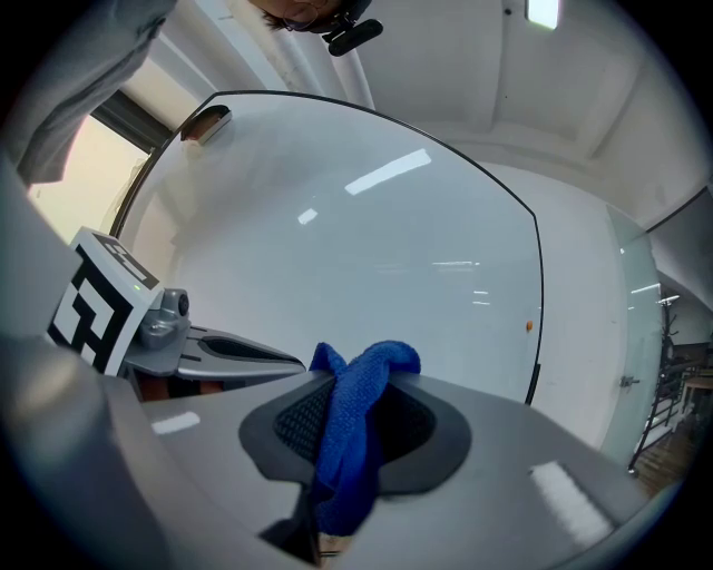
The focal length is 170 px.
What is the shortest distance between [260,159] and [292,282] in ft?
0.855

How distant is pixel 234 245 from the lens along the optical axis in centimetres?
26.5

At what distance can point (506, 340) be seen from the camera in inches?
14.00

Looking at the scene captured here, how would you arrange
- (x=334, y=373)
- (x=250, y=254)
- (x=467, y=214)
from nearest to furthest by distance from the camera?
(x=334, y=373)
(x=250, y=254)
(x=467, y=214)

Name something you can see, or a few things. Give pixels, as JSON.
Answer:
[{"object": "blue woven cloth", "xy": [354, 415]}]

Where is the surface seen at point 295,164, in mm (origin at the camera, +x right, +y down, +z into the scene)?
(-115, -239, 284)

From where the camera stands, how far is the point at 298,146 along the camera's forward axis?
28.5 cm

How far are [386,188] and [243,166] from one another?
29.7cm

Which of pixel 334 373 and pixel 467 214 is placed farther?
pixel 467 214

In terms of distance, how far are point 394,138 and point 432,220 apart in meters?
0.237

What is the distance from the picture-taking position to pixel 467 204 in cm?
37.7

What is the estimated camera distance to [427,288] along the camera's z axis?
0.331 metres

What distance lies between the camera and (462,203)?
37.3cm

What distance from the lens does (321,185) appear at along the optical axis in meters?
0.296

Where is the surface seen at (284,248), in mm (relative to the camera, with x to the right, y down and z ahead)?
(-122, -63, 283)

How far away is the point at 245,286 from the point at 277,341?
0.373 ft

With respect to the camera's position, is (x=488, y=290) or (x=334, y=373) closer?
(x=334, y=373)

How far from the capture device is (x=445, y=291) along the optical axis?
0.339 meters
